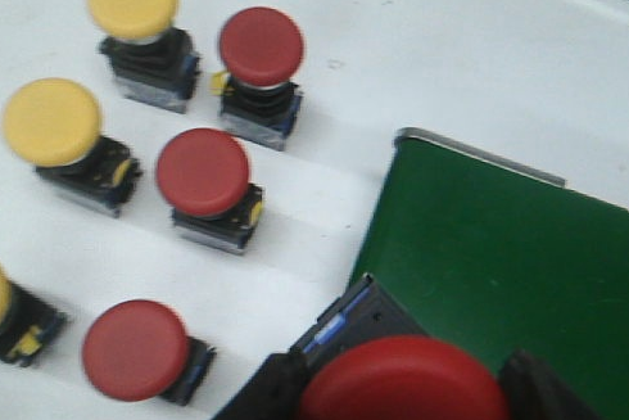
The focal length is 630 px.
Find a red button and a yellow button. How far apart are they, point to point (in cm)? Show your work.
Red button: at (261, 39), depth ≈ 28.0 cm
Yellow button: at (51, 121), depth ≈ 25.7 cm
Gap across the image ≈ 8.9 cm
Depth gap = 28.0 − 25.7 = 2.3 cm
Total distance = √(gap across the image² + depth gap²) = √(8.9² + 2.3²) = 9.2 cm
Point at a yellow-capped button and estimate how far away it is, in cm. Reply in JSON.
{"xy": [0, 288], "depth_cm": 23.9}
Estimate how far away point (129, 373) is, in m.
0.236
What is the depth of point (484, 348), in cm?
26.4
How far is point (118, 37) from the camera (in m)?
0.276
